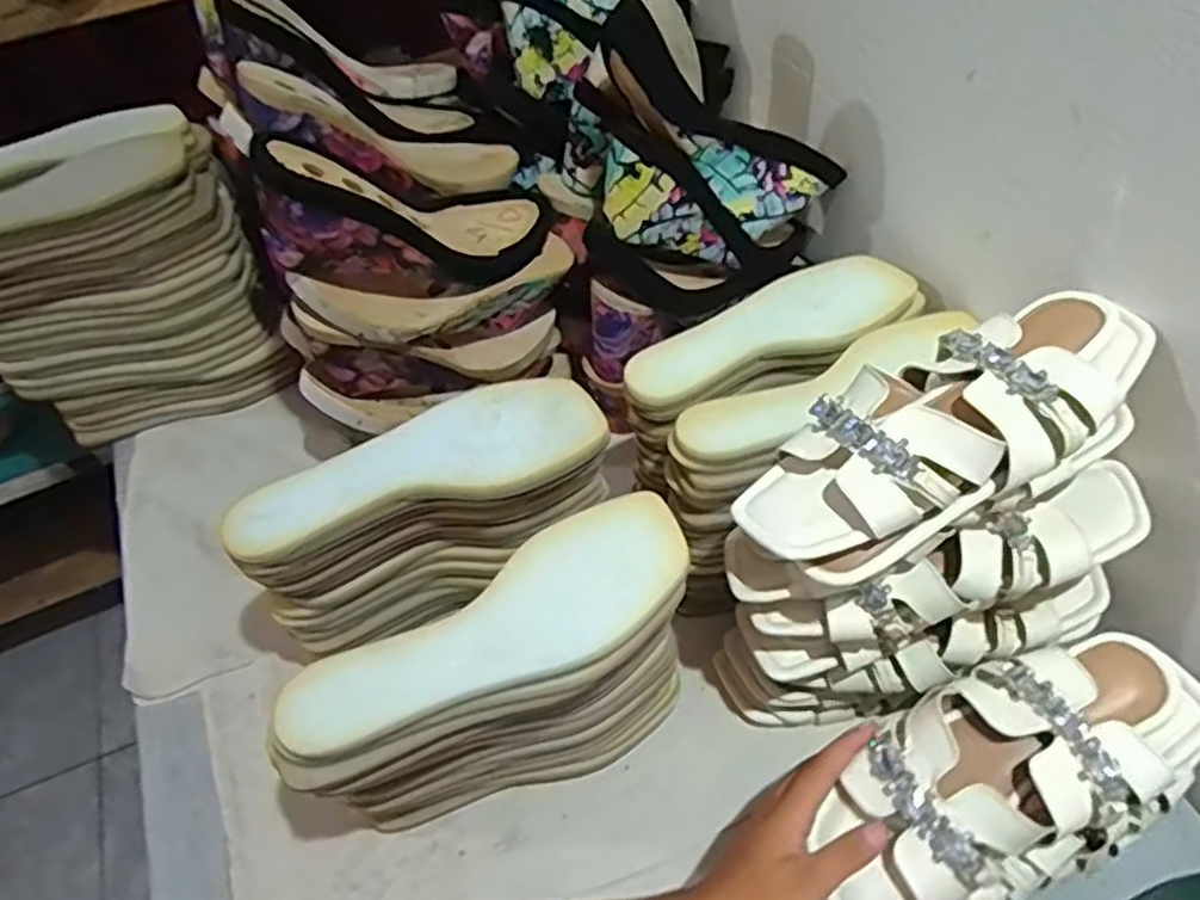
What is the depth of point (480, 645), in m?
0.434
